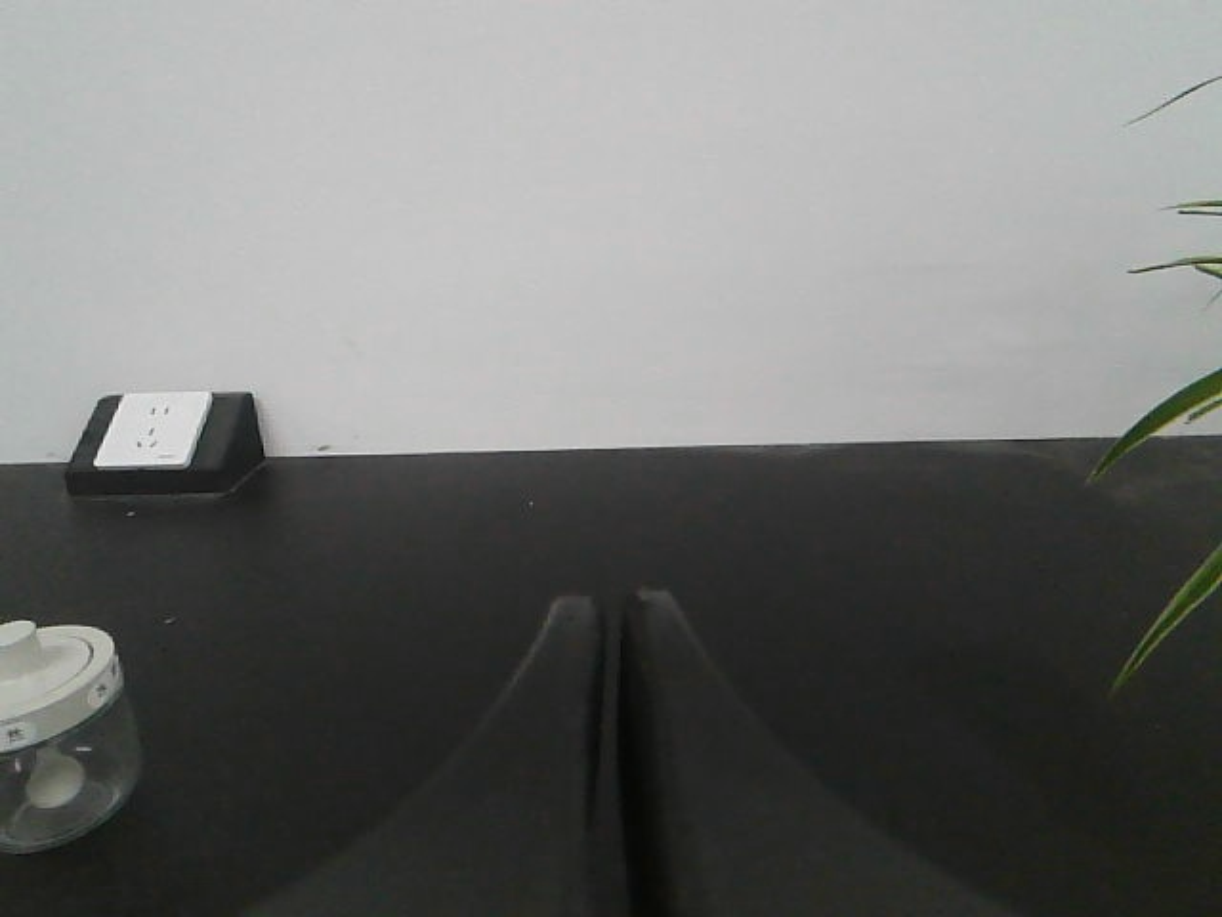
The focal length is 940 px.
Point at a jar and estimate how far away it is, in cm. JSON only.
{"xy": [58, 736], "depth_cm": 41.9}
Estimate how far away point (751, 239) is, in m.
0.840
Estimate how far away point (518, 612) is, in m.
0.622
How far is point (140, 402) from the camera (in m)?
0.885
